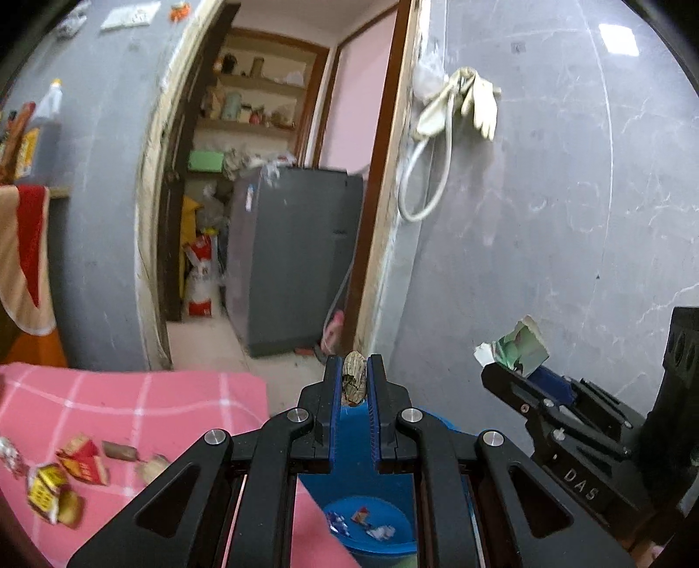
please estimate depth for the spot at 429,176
32.6 inches
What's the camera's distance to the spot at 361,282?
37.0 inches
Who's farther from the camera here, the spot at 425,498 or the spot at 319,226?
the spot at 319,226
